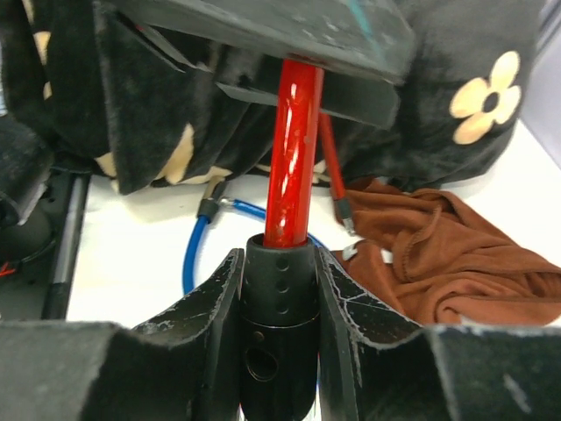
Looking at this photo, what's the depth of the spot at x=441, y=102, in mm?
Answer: Approximately 424 mm
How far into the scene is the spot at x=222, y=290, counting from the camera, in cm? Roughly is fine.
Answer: Approximately 10 cm
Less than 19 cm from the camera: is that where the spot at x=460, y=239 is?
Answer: No
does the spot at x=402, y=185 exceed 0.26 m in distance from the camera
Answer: Yes
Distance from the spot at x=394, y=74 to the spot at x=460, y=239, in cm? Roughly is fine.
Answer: Approximately 40 cm
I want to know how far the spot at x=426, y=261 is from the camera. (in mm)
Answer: Approximately 429 mm
